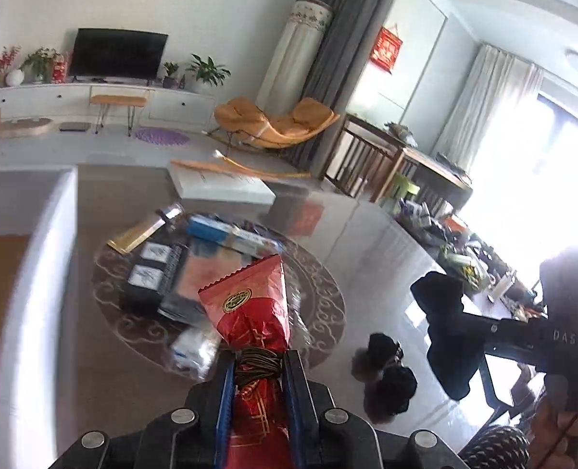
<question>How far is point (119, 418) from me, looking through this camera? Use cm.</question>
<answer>approximately 18.2 cm</answer>
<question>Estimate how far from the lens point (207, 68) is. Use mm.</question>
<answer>approximately 2430 mm</answer>
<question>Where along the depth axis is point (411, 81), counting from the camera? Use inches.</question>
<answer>approximately 99.1 in</answer>
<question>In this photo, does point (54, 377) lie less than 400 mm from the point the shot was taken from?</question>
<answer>yep</answer>
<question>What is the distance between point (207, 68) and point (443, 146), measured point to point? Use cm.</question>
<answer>approximately 261.9 cm</answer>
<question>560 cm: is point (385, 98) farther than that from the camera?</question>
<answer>nope</answer>
